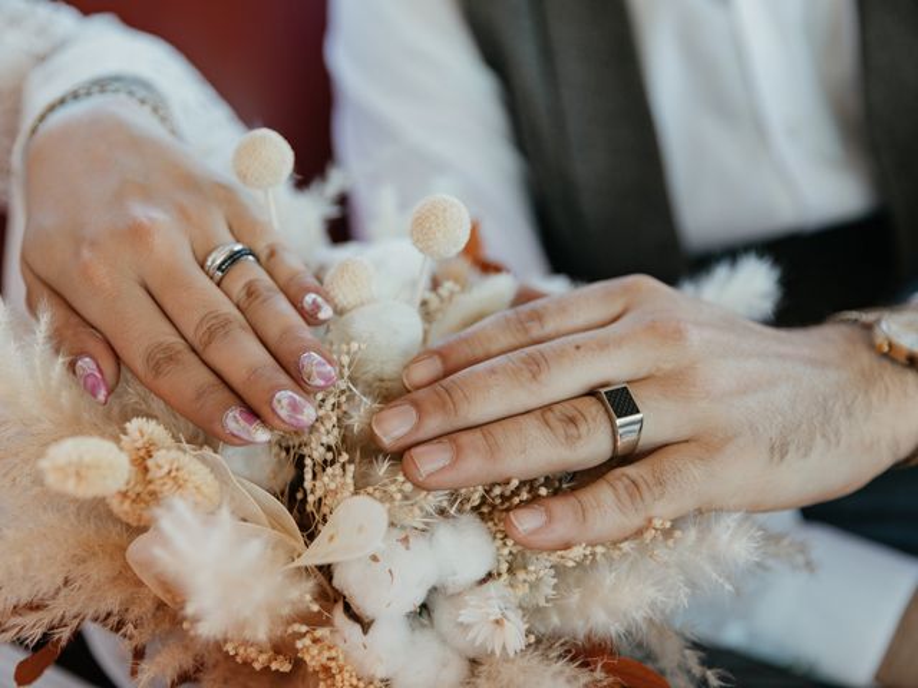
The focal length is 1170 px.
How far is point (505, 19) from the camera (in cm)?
62.7
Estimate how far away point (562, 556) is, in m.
0.374
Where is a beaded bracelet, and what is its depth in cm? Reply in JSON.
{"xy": [118, 89], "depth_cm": 50.0}
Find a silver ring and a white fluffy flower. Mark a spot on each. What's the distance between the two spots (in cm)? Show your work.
Silver ring: at (623, 419), depth ≈ 39.6 cm
White fluffy flower: at (223, 572), depth ≈ 31.7 cm
Offset in the image plane ≈ 12.5 cm
Depth offset = 39.6 − 31.7 = 7.9 cm
Total distance = √(offset in the image plane² + depth offset²) = √(12.5² + 7.9²) = 14.8 cm
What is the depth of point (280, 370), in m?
0.383
